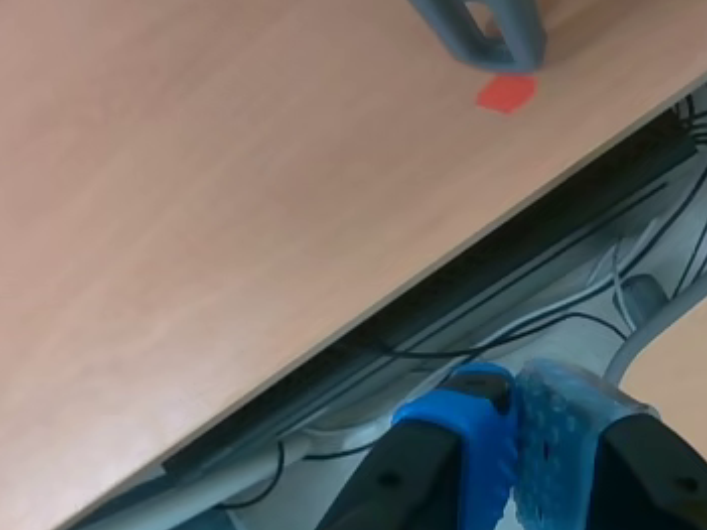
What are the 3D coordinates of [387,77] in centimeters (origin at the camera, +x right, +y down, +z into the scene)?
(1.8, -9.3, 41.3)

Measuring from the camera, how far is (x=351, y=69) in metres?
0.420

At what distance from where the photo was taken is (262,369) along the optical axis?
0.437 metres

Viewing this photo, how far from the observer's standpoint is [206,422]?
0.451 m

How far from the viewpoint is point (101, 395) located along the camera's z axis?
47.2 cm

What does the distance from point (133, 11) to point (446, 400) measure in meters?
0.408

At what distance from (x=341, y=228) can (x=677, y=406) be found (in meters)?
0.190

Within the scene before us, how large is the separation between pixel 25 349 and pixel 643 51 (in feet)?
1.248

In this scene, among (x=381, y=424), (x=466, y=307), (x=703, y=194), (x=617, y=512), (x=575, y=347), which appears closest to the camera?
(x=617, y=512)

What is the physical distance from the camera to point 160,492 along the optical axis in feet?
2.730

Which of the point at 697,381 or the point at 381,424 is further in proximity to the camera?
the point at 381,424

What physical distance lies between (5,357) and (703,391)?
1.301 feet

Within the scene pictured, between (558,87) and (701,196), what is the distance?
66.8 centimetres

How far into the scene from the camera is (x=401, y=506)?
84 mm

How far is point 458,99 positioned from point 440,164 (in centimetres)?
3.2

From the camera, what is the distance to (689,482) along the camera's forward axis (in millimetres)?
87

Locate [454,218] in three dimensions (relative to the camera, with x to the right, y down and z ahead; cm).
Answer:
(5.1, -2.3, 40.1)

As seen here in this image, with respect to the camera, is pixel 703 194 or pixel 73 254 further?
pixel 703 194

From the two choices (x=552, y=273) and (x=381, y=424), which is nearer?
(x=552, y=273)

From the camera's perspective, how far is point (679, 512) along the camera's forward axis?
7.9 centimetres

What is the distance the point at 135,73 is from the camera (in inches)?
18.26

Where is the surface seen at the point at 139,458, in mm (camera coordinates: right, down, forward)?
(-123, 113, 464)

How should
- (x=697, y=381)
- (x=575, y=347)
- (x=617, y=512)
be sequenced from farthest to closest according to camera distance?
(x=575, y=347), (x=697, y=381), (x=617, y=512)
